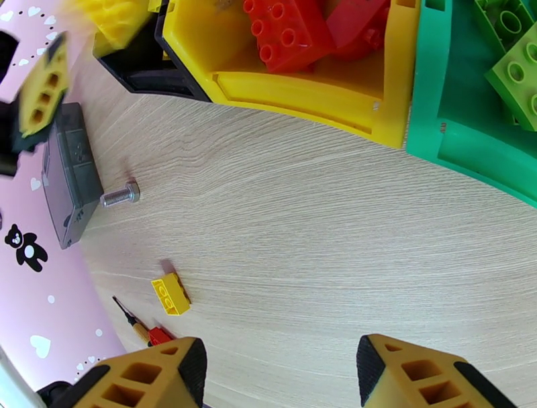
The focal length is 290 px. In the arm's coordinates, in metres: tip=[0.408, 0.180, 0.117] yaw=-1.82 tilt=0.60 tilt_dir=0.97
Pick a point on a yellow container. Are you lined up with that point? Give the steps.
Yellow container: pixel (360, 96)
Where the gripper would land if lowered straight down: (369, 246)
Error right in the image ≈ 0.004 m
Error up in the image ≈ 0.088 m
Image right, in the arm's axes = (cos(yaw), sin(yaw)) = (cos(-1.82), sin(-1.82)) = (-0.247, -0.969)
Image up, in the arm's axes = (-sin(yaw), cos(yaw)) = (0.969, -0.247)
Move = error right × image right + error up × image up = 0.004 × (-0.247, -0.969) + 0.088 × (0.969, -0.247) = (0.084, -0.026) m
Goal = tip + move = (0.408, 0.180) + (0.084, -0.026) = (0.492, 0.154) m
Distance to move = √(0.084² + (-0.026)²) = 0.088 m
Lined up (within 0.02 m)? 0.088 ≥ 0.02, so no
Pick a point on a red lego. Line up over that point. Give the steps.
Red lego: pixel (289, 29)
Where the gripper would land if lowered straight down: (369, 246)
Error right in the image ≈ -0.024 m
Error up in the image ≈ 0.120 m
Image right, in the arm's axes = (cos(yaw), sin(yaw)) = (cos(-1.82), sin(-1.82)) = (-0.247, -0.969)
Image up, in the arm's axes = (-sin(yaw), cos(yaw)) = (0.969, -0.247)
Move = error right × image right + error up × image up = -0.024 × (-0.247, -0.969) + 0.120 × (0.969, -0.247) = (0.122, -0.006) m
Goal = tip + move = (0.408, 0.180) + (0.122, -0.006) = (0.530, 0.174) m
Distance to move = √(0.122² + (-0.006)²) = 0.122 m
Lined up before moving (within 0.02 m)? 0.122 ≥ 0.02, so no
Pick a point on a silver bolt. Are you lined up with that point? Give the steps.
Silver bolt: pixel (129, 194)
Where the gripper would land if lowered straight down: (369, 246)
Error right in the image ≈ -0.273 m
Error up in the image ≈ 0.007 m
Image right, in the arm's axes = (cos(yaw), sin(yaw)) = (cos(-1.82), sin(-1.82)) = (-0.247, -0.969)
Image up, in the arm's axes = (-sin(yaw), cos(yaw)) = (0.969, -0.247)
Move = error right × image right + error up × image up = -0.273 × (-0.247, -0.969) + 0.007 × (0.969, -0.247) = (0.074, 0.263) m
Goal = tip + move = (0.408, 0.180) + (0.074, 0.263) = (0.482, 0.443) m
Distance to move = √(0.074² + 0.263²) = 0.273 m
Lined up (within 0.02 m)? 0.273 ≥ 0.02, so no
